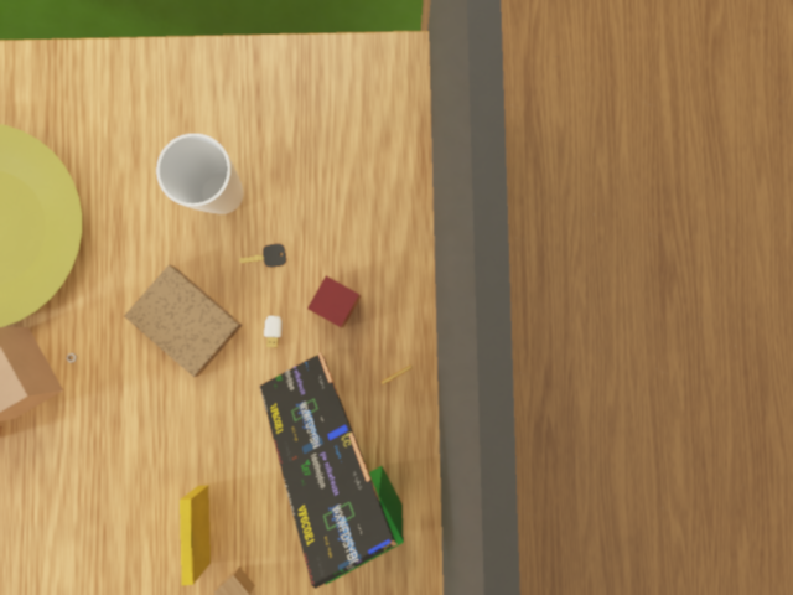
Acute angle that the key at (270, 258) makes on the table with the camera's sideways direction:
8 deg
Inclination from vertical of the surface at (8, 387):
90 deg
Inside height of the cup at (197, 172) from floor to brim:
0.105 meters
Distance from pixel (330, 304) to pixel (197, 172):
0.210 meters
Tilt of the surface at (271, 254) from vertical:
90 deg
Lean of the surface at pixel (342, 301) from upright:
90 deg
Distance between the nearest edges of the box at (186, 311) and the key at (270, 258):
0.052 meters
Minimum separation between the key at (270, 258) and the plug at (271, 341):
0.056 meters
